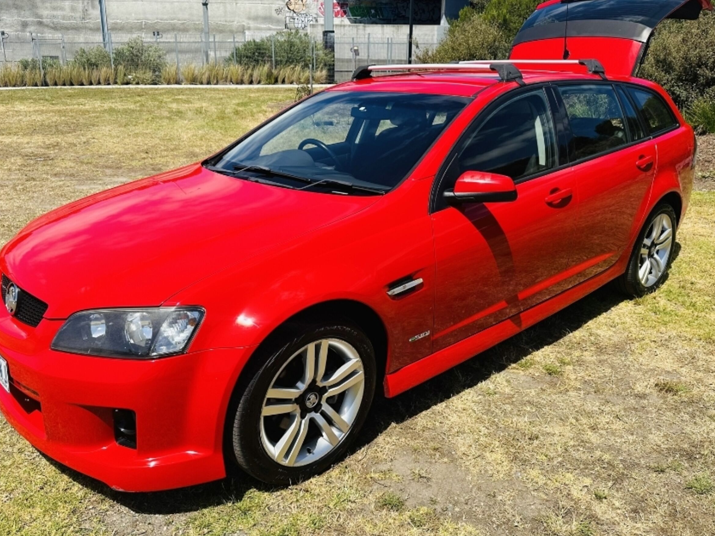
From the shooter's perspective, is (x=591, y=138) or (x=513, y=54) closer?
(x=591, y=138)

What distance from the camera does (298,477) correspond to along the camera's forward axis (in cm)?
289

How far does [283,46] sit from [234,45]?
2.10 m

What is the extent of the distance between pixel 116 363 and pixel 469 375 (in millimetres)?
2131

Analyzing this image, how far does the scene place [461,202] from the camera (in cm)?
327

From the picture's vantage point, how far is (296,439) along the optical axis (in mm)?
2831

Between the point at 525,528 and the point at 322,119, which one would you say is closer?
the point at 525,528

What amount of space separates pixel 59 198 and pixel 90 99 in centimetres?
1245

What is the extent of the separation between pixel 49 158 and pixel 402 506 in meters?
10.2

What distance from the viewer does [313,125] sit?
4082 millimetres

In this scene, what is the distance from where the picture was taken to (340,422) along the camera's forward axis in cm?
297

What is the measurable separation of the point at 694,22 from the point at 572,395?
10829 millimetres

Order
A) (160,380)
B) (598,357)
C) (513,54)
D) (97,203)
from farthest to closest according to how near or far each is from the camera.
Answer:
(513,54) > (598,357) > (97,203) > (160,380)

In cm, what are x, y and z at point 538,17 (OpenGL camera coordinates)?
(212, 293, -798)

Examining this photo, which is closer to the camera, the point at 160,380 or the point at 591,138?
the point at 160,380

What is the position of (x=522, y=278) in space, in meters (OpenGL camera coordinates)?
(0.89, -0.06, -3.68)

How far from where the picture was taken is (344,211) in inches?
118

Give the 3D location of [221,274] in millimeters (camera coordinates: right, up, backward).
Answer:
(-513, -26, -2553)

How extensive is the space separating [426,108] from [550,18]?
4.89m

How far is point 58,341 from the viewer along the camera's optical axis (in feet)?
8.20

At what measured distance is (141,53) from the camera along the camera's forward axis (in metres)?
26.8

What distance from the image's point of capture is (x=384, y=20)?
64.8 metres

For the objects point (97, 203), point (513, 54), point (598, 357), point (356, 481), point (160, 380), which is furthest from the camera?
point (513, 54)
